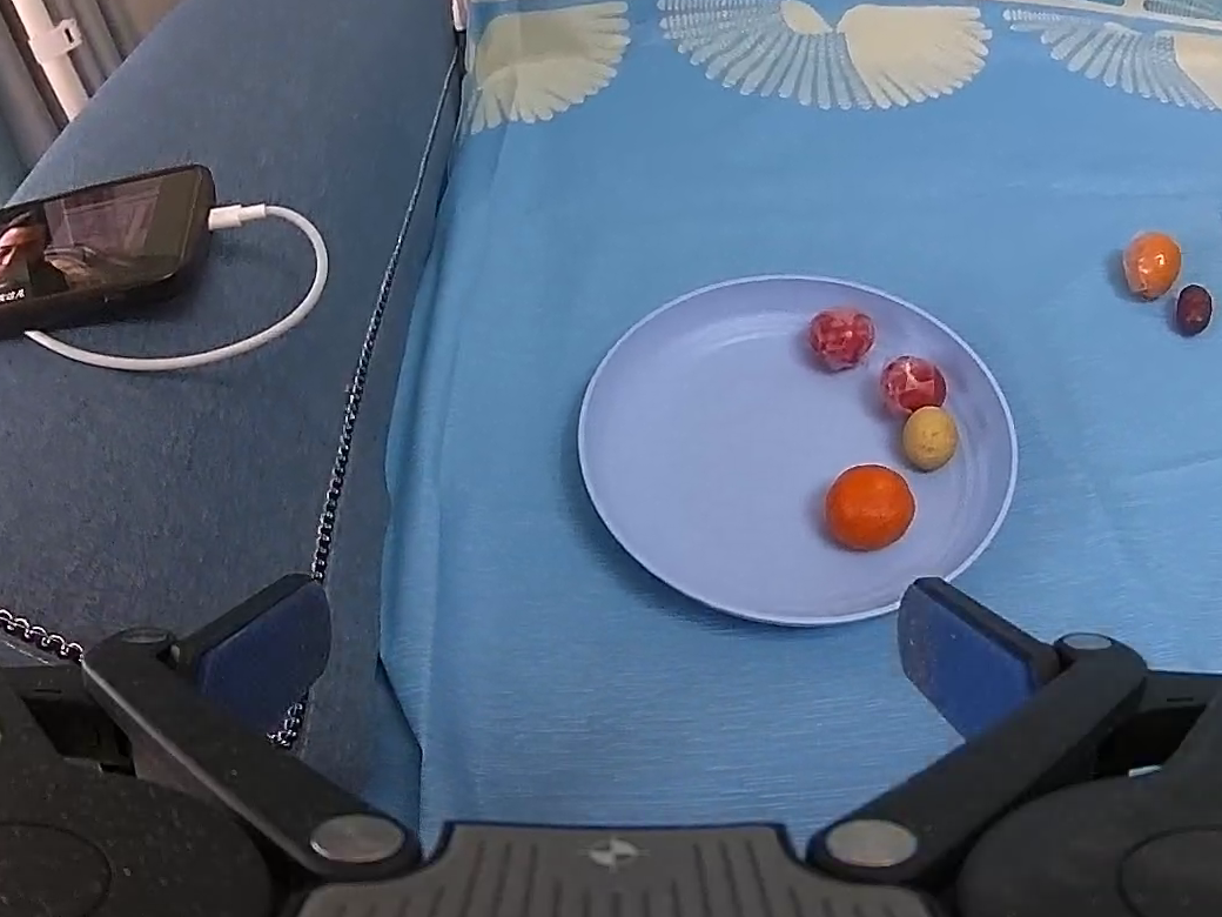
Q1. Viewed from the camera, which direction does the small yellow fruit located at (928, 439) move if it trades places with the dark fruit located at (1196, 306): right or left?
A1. Right.

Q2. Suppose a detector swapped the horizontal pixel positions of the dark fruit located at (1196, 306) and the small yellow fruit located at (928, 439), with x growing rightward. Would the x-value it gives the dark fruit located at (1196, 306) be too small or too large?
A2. Too small.

